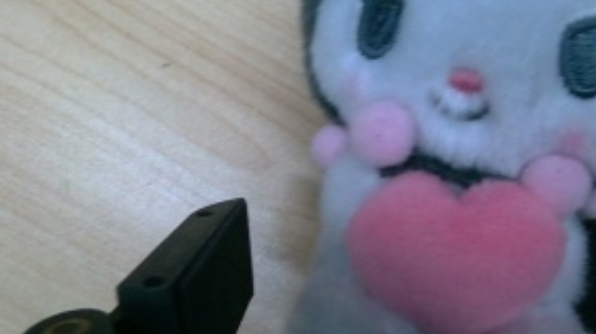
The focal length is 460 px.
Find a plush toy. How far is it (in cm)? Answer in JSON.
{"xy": [516, 73], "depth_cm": 8.1}
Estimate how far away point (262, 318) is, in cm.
12.2
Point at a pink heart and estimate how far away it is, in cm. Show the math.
Location: (456, 254)
Endpoints: (409, 315), (499, 180)
Apparent span = √((499 − 409)² + (315 − 180)²) = 162 px
Real span ≈ 3.0 cm
Depth = focal length × real span / apparent span = 460 × 3.0 / 162 = 8.5 cm
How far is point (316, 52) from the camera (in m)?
0.090
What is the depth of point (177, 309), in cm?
6.6
